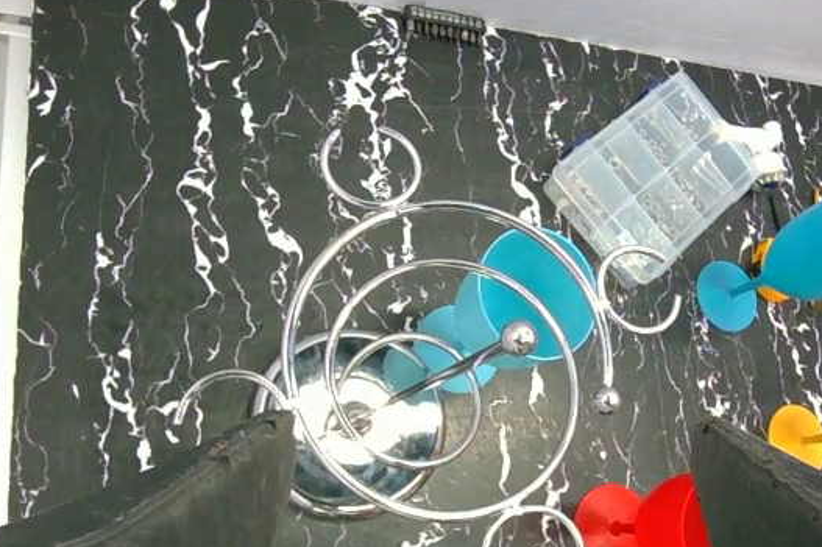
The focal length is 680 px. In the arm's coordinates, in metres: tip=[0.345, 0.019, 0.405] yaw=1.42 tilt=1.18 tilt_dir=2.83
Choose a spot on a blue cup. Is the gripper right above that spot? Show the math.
Blue cup: pixel (487, 306)
Where the gripper would land: (298, 504)
Offset right in the image ~ 0.091 m
Offset up in the image ~ 0.119 m
Image right, in the arm's axes = (cos(yaw), sin(yaw)) = (cos(1.42), sin(1.42)) = (0.150, 0.989)
Image up, in the arm's axes = (-sin(yaw), cos(yaw)) = (-0.989, 0.150)
Move = offset right * image right + offset up * image up = 0.091 * (0.150, 0.989) + 0.119 * (-0.989, 0.150) = (-0.104, 0.108) m
Target = tip + move = (0.345, 0.019) + (-0.104, 0.108) = (0.241, 0.127) m
Distance to move = sqrt((-0.104)**2 + 0.108**2) = 0.150 m
Lined up (within 0.02 m)? 0.150 >= 0.02, so no
